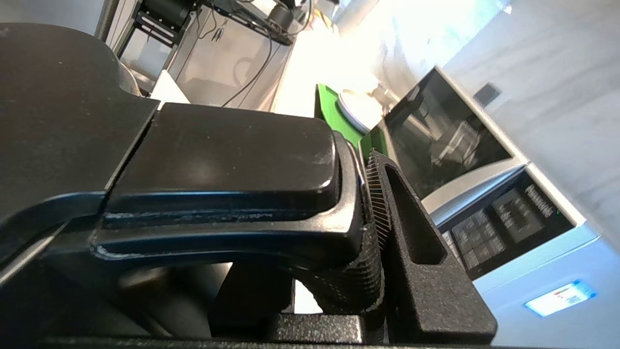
Guess how far the spot at (582, 19) is from the lens. (Unit: cm) Tell me briefly.

I'd estimate 77.9 cm.

What's the camera's distance to the spot at (521, 323) (cm)? Tell me briefly.

Depth: 41.0 cm.

Find the depth of the spot at (247, 61). (Unit: cm) Tell me briefly.

About 140.6 cm from the camera.

Compare the depth of the spot at (221, 35) and the spot at (522, 108). Which is farther? Tell me briefly.

The spot at (221, 35) is more distant.

Let me know the depth of the spot at (348, 55). (Unit: cm) Tell me briefly.

Looks like 130.0 cm.

Looking at this photo, what's the depth of the spot at (590, 129) (cm)? Tell me briefly.

It's roughly 63.8 cm from the lens.

Calculate the distance from the spot at (582, 19) to the spot at (590, 129). (Unit: cm) Tell me briefly.

It comes to 34.5 cm.

